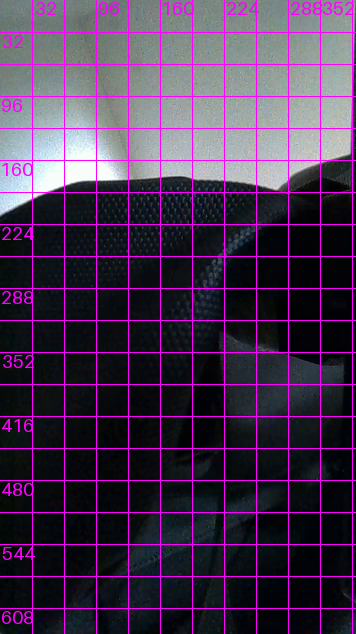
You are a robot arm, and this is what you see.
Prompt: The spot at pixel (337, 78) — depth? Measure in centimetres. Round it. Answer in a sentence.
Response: It's about 50 centimetres away.

